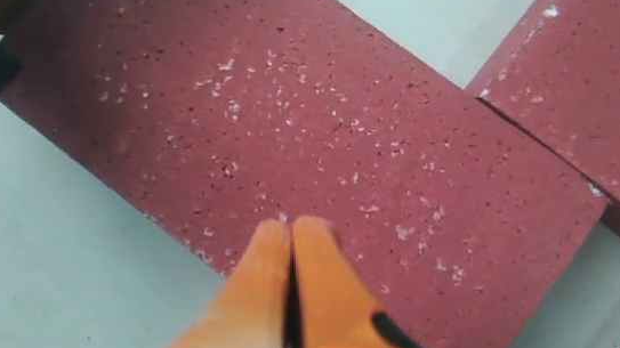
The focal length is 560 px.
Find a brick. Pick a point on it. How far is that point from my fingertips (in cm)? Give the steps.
Where the fingertips would meet: pixel (295, 261), depth ≈ 12.0 cm
Brick: pixel (193, 72), depth ≈ 23.0 cm
Ahead = object depth - fingertip depth = 23.0 - 12.0 = 11.0 cm
Right of the fingertips ≈ -4.2 cm
Down from the fingertips ≈ -4.8 cm
Straight-line distance = sqrt(ahead^2 + right^2 + down^2) = sqrt(11.0^2 + (-4.2)^2 + (-4.8)^2) = 12.7 cm
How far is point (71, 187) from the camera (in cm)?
27.8
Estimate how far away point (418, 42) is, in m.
0.278
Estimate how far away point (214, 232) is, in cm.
22.2
